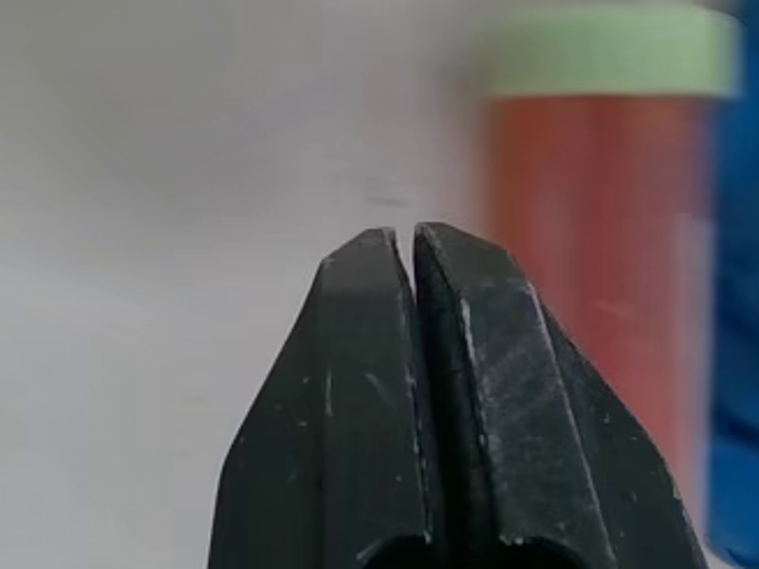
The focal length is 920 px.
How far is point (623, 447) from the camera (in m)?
0.066
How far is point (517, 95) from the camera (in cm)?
13.0
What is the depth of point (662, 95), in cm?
12.5
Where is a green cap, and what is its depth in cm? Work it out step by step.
Position in the image: (628, 47)
Endpoints: (614, 5), (614, 93)
Apparent span = 93 − 5 = 88 px
Real span ≈ 1.2 cm
Distance = focal length × real span ÷ apparent span = 920 × 1.2 ÷ 88 = 12.5 cm
